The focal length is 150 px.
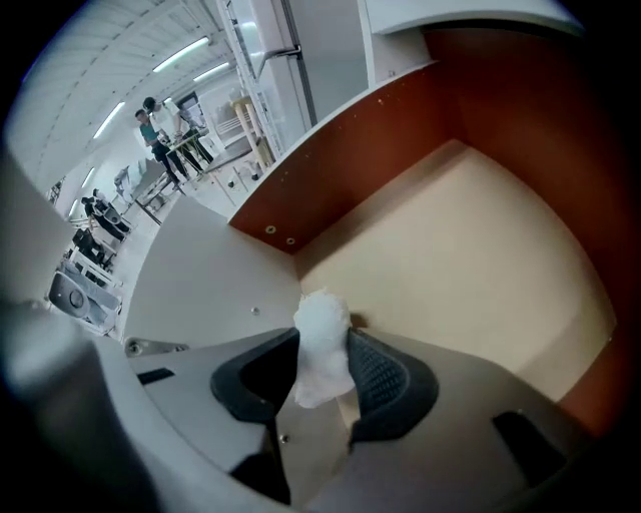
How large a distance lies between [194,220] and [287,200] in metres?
0.090

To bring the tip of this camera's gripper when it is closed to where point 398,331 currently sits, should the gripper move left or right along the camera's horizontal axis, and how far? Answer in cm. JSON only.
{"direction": "right", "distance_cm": 7.0}

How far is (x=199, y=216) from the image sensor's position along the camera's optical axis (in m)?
0.117

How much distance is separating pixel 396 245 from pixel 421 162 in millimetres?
106

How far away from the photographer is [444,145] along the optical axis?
12.7 cm

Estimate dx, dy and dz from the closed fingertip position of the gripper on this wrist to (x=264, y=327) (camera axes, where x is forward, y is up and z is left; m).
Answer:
(0.010, -0.008, 0.042)

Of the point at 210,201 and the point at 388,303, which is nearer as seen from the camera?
the point at 388,303

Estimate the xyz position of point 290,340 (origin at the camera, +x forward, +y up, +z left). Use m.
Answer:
(0.093, -0.057, 0.022)

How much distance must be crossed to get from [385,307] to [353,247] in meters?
0.067

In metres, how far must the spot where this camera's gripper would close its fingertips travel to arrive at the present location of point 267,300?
0.055

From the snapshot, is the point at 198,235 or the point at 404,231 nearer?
the point at 198,235

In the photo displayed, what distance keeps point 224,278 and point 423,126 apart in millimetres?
235

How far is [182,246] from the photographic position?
0.093 m

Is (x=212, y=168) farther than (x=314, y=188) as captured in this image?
Yes

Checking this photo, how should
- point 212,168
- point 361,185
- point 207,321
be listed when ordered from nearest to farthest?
1. point 207,321
2. point 361,185
3. point 212,168

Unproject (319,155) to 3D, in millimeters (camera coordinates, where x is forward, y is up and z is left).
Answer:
(118, 86, 3)

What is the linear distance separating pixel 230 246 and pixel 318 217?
9.8 centimetres

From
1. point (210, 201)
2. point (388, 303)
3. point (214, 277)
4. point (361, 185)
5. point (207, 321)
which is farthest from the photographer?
point (210, 201)

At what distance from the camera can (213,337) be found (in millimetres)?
81

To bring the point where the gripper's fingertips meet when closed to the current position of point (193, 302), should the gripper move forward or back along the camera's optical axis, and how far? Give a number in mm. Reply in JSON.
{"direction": "back", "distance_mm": 24}

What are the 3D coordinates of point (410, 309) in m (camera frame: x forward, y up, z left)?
(0.113, -0.045, -0.072)

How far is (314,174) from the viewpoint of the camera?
0.131m

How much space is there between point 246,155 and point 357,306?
943mm

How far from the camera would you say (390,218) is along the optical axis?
0.145 metres

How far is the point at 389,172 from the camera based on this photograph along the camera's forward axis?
0.148 meters

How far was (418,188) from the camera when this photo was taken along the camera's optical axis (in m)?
0.136

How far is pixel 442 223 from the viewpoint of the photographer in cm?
11.6
